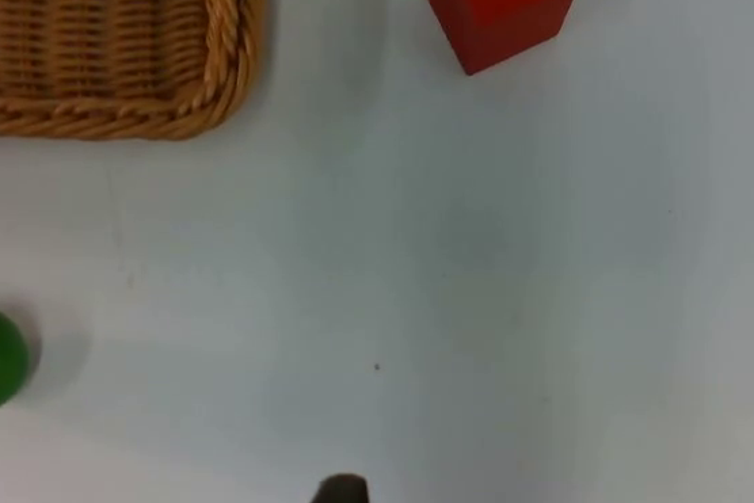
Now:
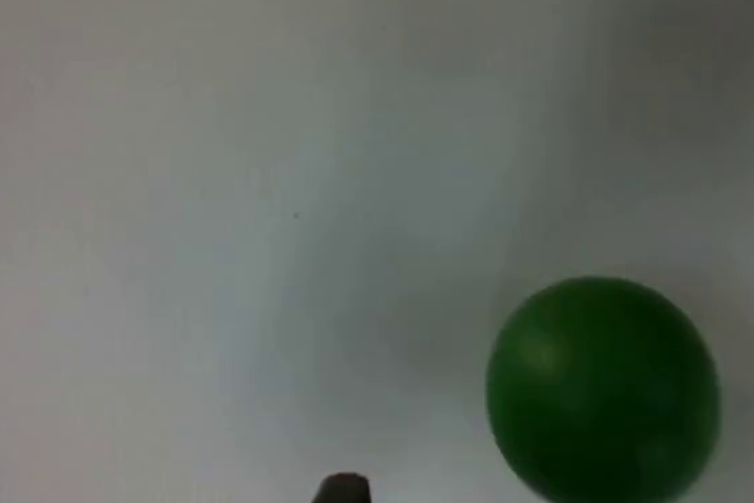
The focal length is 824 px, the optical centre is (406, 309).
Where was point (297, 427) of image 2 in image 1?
out of view
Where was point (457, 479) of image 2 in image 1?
out of view
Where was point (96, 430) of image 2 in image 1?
out of view
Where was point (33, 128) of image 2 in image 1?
out of view
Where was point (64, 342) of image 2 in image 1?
out of view
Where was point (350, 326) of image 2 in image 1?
out of view
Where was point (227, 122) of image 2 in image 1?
out of view
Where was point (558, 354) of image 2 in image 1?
out of view
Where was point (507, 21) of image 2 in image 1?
out of view
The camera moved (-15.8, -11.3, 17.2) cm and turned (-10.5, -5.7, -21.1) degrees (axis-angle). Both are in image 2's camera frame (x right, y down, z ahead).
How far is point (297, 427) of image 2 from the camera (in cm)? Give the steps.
Same point in image 1: out of view, so can't triangulate
Depth by eye ≈ 18.2 cm
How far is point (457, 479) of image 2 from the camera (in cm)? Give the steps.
Same point in image 1: out of view, so can't triangulate
Depth by eye ≈ 18.0 cm
